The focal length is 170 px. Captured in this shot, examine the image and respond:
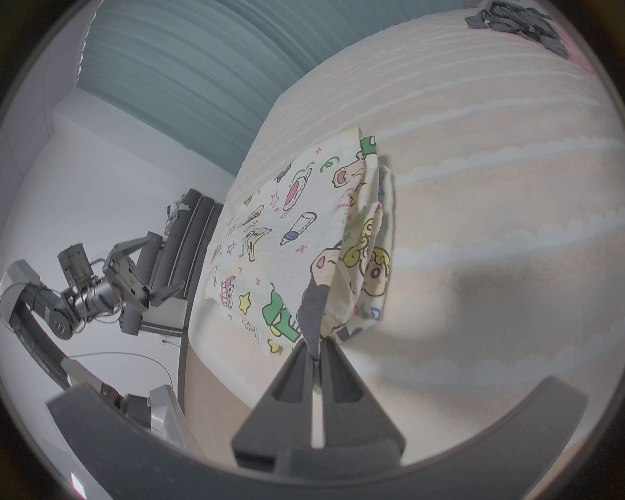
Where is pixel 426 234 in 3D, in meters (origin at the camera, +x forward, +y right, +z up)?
(0.108, 0.083, 0.012)

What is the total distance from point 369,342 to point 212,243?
498 millimetres

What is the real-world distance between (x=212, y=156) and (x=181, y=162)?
38.6cm

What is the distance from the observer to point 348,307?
0.095m

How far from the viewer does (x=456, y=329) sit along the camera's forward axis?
7.5 centimetres

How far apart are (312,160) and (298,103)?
0.529m

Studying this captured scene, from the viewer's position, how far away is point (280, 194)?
19.4 centimetres

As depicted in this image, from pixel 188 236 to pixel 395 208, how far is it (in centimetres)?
195.3

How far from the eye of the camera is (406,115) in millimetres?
155

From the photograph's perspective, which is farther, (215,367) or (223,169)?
(223,169)

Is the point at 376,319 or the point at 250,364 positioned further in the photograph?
the point at 250,364

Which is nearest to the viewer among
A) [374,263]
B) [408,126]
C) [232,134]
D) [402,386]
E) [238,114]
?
[402,386]

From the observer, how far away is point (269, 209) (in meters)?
0.199

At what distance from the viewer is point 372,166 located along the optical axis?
12.2cm

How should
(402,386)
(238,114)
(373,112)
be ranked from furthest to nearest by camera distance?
1. (238,114)
2. (373,112)
3. (402,386)

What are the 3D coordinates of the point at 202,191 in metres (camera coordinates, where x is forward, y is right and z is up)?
(1.697, -1.278, 0.688)

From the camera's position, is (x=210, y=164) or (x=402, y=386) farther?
(x=210, y=164)

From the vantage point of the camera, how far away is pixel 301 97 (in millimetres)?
491

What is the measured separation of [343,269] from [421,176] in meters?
0.110

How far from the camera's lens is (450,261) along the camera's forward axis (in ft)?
0.300

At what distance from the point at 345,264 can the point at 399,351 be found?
0.068 meters

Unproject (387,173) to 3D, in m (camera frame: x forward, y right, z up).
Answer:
(0.139, 0.069, 0.070)

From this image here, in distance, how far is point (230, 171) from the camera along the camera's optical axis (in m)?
1.966
